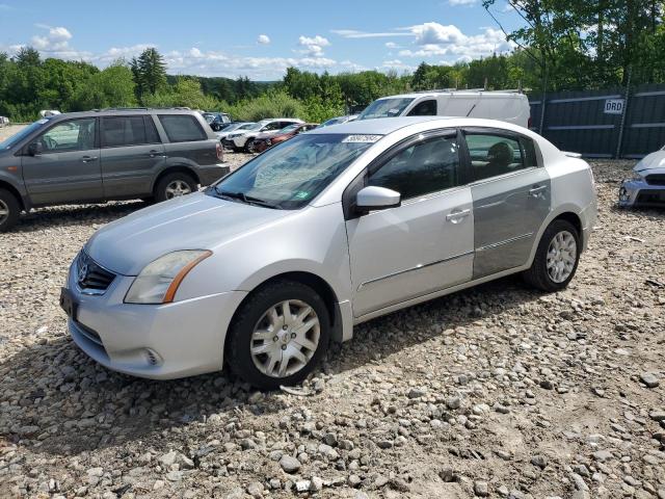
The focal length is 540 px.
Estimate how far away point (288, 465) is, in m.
2.754
